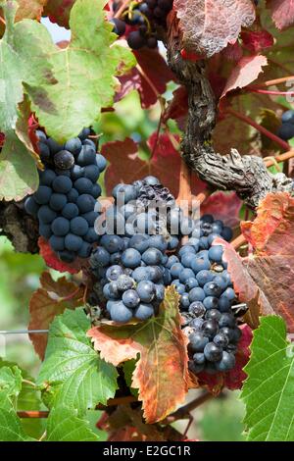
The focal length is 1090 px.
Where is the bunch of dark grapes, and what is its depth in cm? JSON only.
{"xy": [206, 297], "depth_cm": 95.6}
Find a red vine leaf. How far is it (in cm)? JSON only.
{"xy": [152, 356], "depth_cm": 95.6}
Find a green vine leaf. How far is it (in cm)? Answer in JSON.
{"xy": [74, 366], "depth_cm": 99.9}
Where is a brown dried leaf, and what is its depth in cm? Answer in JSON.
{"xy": [51, 306], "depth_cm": 112.7}
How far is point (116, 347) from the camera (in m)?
0.945
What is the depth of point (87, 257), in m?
0.991
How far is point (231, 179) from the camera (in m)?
1.003
